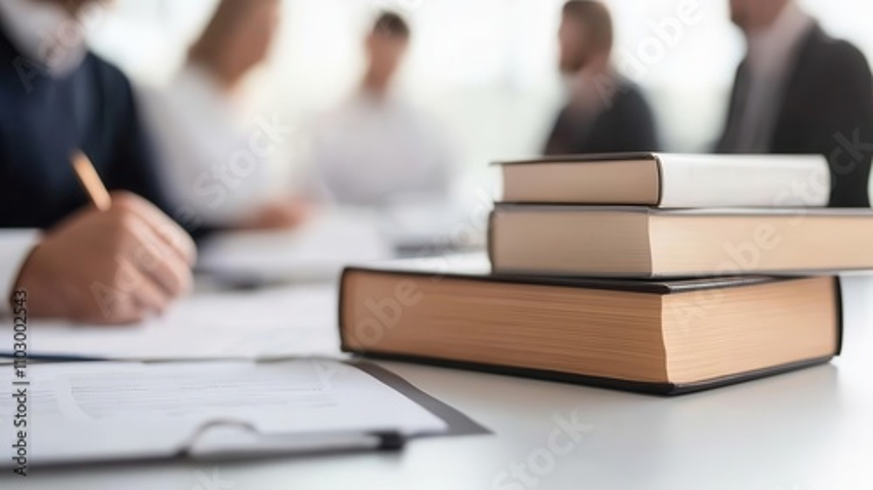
**Question:** Check the length of the book with white cover at (667, 182). Don't use digits.
**Answer:** Seven inches

**Question:** what depth is the book with white cover at (667, 182) at
Don't use digits.
**Answer:** Thirty inches

**Question:** Which one is closer up, the thick book with tan cover at (591, 323) or the pen?
**Answer:** The thick book with tan cover

**Question:** how far is the pen at (91, 182) from the book with white cover at (667, 182) in real life
Don't use digits.
**Answer:** Nineteen inches

**Question:** Along its longest axis, how long is the thick book with tan cover at (591, 323)? Don't use digits.
**Answer:** Eleven inches

